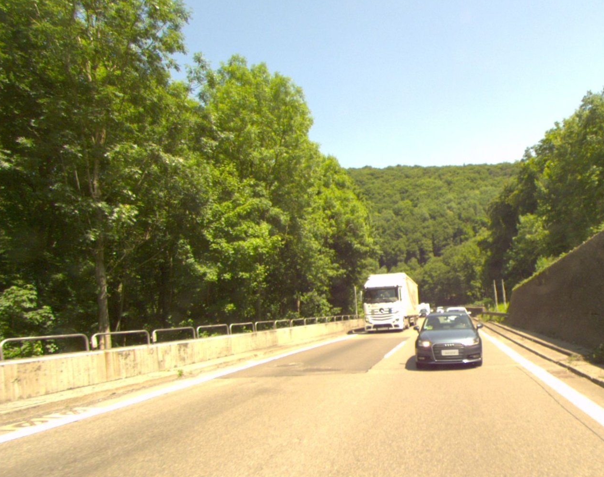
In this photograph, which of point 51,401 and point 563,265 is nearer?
point 51,401

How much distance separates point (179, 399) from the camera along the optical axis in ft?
31.6

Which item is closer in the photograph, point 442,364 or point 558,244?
point 442,364

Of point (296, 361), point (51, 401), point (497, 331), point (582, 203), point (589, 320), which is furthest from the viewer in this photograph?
point (582, 203)

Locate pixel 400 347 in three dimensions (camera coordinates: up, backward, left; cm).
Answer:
(-442, -1722, -406)

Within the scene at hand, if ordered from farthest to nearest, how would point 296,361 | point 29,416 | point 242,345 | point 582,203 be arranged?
1. point 582,203
2. point 242,345
3. point 296,361
4. point 29,416

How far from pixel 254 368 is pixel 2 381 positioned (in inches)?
249

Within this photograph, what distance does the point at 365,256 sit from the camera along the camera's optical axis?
5300cm

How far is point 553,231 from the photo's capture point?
52.1 meters

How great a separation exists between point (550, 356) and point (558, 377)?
9.59ft

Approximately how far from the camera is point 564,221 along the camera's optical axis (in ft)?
170

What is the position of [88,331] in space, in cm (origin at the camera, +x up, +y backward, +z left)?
(-415, -2145, 854)

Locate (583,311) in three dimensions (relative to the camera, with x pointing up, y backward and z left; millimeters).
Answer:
(-2029, -11230, -8346)

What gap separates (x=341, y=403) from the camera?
25.0 ft

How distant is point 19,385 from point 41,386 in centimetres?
44

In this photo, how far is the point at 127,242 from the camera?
19.6 meters

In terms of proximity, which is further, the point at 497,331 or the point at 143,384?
the point at 497,331

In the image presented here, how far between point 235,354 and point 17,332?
22.1ft

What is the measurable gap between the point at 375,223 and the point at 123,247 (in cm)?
3072

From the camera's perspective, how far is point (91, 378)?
10606 millimetres

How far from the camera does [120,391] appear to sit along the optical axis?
10.3 metres

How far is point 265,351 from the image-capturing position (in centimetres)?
1834

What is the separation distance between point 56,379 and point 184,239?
39.2 ft
